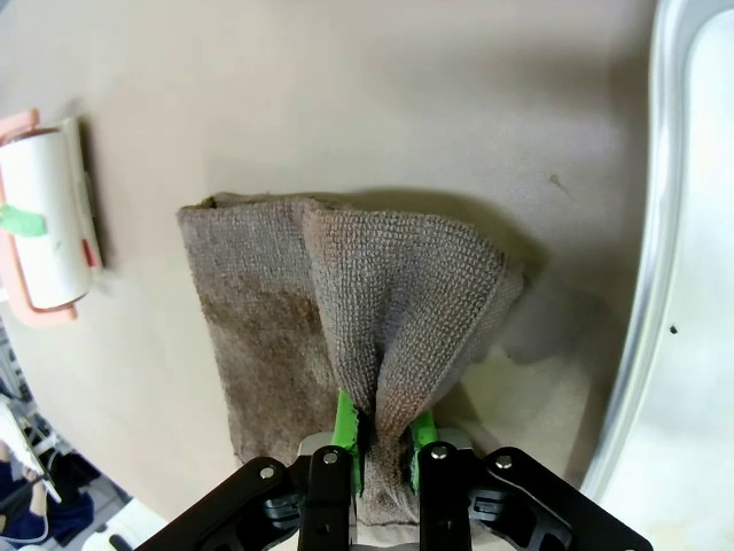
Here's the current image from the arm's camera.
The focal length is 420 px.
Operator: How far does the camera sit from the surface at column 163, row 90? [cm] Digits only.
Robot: 17.4
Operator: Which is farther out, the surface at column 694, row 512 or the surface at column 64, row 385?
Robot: surface at column 64, row 385
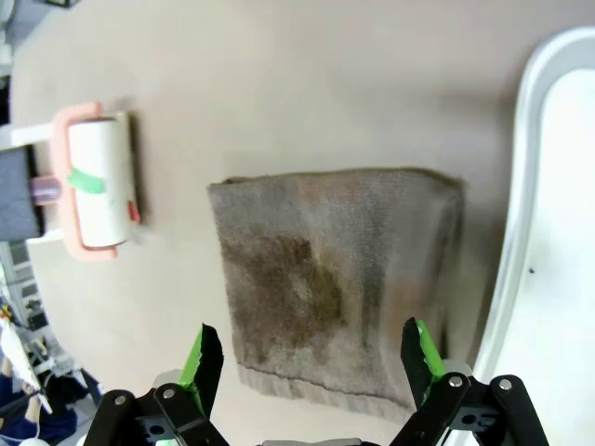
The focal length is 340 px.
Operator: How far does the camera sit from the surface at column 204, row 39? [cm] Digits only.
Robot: 21.3
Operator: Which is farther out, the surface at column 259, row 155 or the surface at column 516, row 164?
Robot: surface at column 259, row 155
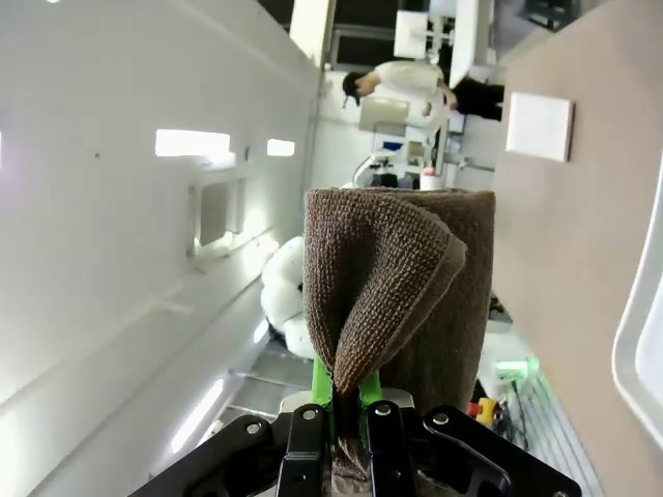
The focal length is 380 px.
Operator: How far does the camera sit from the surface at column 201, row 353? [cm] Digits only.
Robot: 310.2
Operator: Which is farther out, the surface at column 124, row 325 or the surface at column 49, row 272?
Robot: surface at column 124, row 325
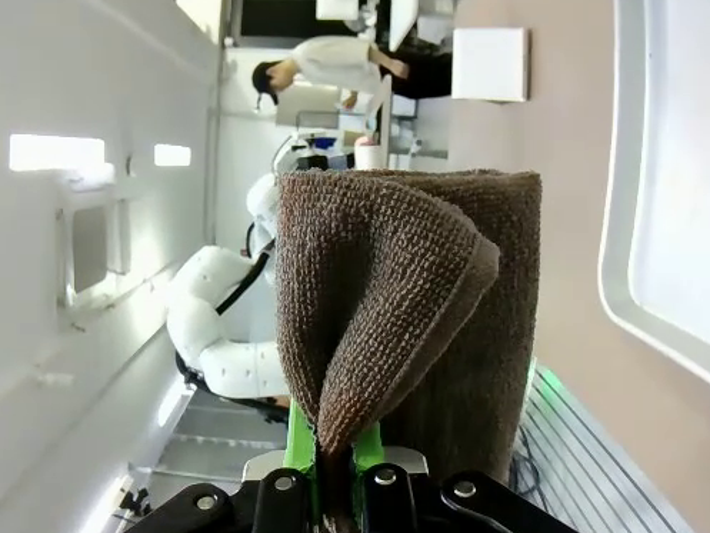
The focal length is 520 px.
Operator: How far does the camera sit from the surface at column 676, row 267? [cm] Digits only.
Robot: 36.3
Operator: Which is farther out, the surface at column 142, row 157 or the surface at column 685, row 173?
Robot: surface at column 142, row 157
